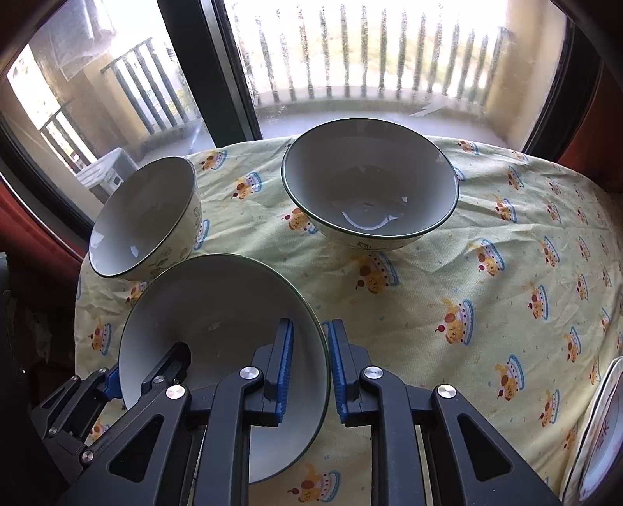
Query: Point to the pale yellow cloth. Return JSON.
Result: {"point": [487, 241]}
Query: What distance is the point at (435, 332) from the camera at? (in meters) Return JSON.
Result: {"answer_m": 0.161}
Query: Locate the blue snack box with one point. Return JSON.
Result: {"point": null}
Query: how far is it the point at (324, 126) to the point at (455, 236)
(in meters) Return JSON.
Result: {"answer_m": 0.155}
